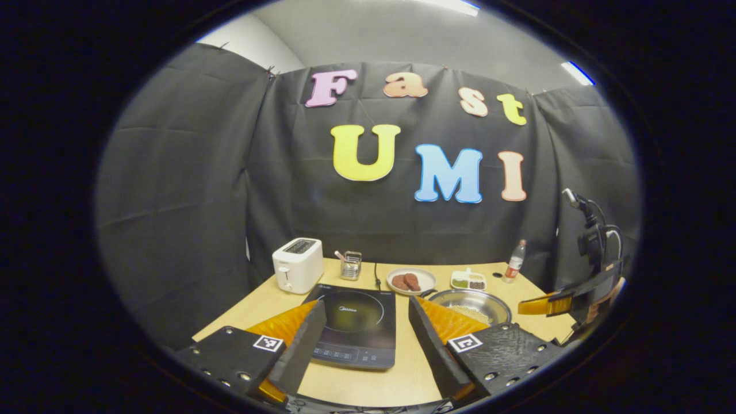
Point (291, 336) is at a depth of 8.5 cm.
The distance from the camera to point (287, 232) comes out to 98.6 cm.
The camera is separated from point (381, 167) by 87.3 cm.
The 3D distance between point (287, 232) and point (305, 234) comes to 11.8 cm.
The camera sees point (231, 272) at a depth of 75.0 cm.
The distance between the lens and point (254, 108) is 82.3 cm.
In camera coordinates, point (305, 234) has a depth of 97.3 cm.
